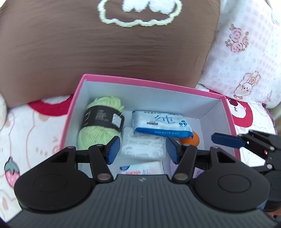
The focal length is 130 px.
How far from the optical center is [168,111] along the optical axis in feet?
0.980

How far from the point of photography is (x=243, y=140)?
0.141m

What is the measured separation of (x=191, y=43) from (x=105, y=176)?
275 millimetres

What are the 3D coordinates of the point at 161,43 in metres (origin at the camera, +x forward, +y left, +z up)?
(0.228, -0.038, 0.124)

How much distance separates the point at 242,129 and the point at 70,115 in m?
0.470

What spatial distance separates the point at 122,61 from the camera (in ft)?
0.796

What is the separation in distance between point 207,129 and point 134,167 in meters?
0.191

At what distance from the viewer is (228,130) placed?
214 mm

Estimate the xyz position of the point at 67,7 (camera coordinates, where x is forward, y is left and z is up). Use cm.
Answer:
(16.4, 14.3, 19.3)

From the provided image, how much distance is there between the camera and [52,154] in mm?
219

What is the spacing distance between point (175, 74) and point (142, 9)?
16.0 centimetres

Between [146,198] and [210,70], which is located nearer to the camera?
[146,198]

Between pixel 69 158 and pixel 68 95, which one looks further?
pixel 68 95

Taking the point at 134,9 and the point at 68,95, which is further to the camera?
the point at 68,95

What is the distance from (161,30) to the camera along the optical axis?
21.1 centimetres

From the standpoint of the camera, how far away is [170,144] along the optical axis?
12.4 cm

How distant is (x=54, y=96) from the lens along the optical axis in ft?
0.907

